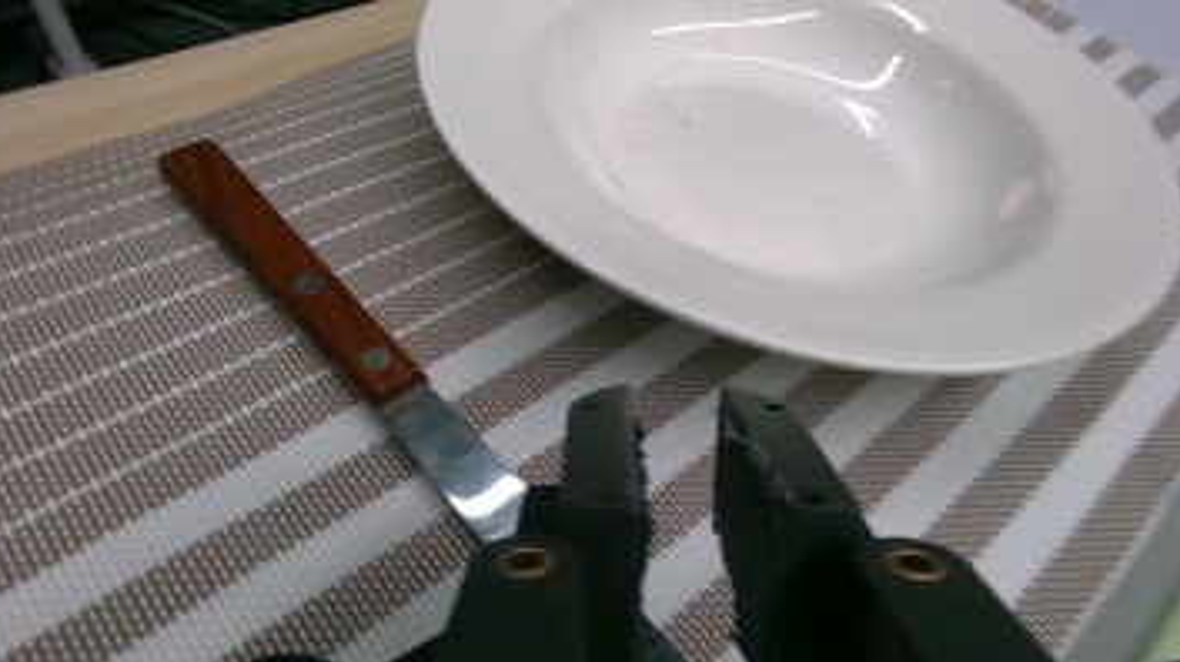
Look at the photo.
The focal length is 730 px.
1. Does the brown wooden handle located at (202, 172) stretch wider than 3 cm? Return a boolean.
False
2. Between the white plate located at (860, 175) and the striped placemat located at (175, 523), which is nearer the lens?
The striped placemat
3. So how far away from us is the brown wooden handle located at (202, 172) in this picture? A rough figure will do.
Approx. 18 cm
